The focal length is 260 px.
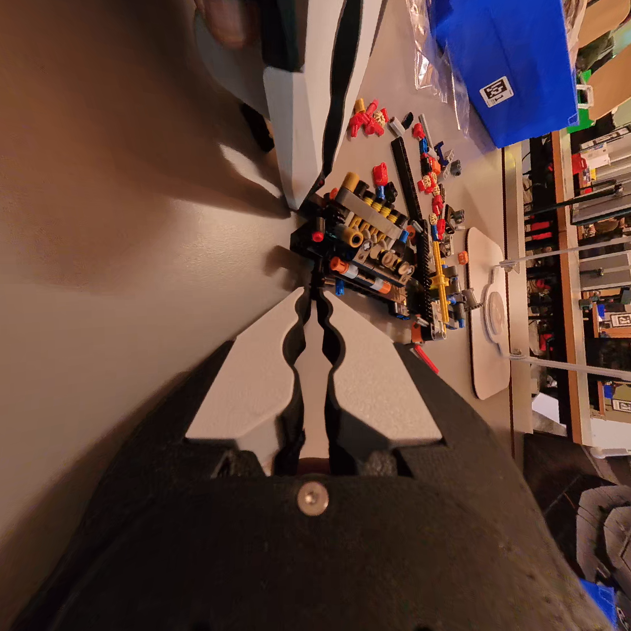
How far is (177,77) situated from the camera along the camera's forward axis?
0.372 feet

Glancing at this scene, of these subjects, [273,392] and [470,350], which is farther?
[470,350]

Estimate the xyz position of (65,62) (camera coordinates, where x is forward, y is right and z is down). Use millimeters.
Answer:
(89, -84, -85)

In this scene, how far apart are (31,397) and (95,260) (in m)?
0.046

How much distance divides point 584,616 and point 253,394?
7.1 centimetres

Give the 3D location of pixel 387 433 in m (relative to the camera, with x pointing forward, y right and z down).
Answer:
(0.065, 0.018, 0.029)

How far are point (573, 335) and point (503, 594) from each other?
177.4 centimetres

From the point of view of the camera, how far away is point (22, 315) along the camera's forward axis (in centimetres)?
7.9

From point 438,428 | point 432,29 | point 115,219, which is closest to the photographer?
point 438,428

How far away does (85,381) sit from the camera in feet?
0.289

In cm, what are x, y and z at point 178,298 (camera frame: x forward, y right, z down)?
(10.9, -5.7, -0.7)

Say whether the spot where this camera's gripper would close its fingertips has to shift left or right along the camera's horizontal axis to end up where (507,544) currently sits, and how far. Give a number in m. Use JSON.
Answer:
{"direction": "right", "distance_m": 0.032}

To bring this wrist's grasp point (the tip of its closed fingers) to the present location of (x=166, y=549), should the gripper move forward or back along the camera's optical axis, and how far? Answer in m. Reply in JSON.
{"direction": "back", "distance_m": 0.109}

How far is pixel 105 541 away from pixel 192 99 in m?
0.154

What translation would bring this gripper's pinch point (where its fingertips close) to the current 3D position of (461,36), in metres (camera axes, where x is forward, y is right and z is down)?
(0.147, 0.165, -0.300)

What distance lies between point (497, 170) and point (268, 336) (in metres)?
0.568

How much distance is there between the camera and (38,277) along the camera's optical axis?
8.2 centimetres

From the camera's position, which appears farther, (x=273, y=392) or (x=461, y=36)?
(x=461, y=36)

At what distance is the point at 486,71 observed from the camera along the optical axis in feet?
1.103

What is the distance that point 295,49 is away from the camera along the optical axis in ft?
0.261

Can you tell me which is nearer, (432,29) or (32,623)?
(32,623)

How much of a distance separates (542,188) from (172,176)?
79.99 inches

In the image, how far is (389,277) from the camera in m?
0.157

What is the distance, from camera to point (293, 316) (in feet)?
0.349

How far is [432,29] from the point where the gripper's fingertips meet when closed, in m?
0.354

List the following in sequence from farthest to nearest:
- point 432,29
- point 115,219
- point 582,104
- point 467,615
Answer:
point 582,104 → point 432,29 → point 115,219 → point 467,615

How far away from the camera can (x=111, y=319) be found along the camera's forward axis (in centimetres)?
9.4
